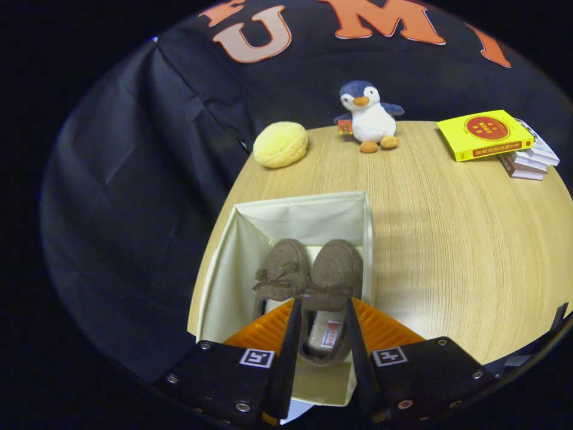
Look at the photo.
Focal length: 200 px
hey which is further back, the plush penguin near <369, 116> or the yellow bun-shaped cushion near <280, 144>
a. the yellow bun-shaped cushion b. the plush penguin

a

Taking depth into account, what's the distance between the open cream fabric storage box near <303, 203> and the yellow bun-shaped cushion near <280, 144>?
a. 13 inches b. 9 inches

a

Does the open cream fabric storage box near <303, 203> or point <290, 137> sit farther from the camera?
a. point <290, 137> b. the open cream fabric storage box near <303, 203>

a

